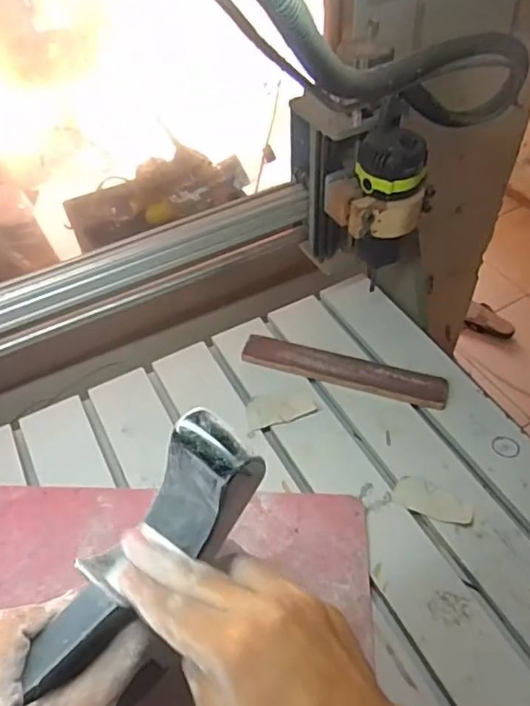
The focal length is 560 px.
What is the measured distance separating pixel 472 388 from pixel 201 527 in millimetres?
610

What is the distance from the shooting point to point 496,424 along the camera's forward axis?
2.534 feet

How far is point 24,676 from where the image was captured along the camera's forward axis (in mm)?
262

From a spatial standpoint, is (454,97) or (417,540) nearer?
(417,540)

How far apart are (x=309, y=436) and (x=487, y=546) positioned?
0.259 metres

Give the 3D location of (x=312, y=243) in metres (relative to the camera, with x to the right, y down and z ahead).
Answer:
(0.069, -0.159, 0.821)

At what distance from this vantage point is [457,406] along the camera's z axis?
0.792 m

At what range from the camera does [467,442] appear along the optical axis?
2.489 feet

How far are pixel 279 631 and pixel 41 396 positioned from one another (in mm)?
863

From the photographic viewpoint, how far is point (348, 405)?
0.808 metres

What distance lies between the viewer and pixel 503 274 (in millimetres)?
2136

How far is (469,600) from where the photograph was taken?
63.0cm

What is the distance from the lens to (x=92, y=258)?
2.346 ft

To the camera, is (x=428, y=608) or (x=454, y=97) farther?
(x=454, y=97)

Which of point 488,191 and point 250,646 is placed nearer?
point 250,646

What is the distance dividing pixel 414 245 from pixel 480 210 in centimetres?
65.3

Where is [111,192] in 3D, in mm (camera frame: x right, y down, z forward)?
(-292, -306, 1082)

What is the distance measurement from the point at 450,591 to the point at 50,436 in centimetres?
56.5

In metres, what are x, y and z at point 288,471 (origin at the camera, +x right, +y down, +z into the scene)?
(0.031, 0.158, 0.746)

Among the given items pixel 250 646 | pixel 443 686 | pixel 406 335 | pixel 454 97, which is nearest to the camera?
pixel 250 646

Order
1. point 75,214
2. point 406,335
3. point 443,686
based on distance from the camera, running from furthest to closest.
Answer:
point 75,214 > point 406,335 > point 443,686

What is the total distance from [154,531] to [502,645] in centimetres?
47.3

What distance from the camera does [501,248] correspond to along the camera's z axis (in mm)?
2218
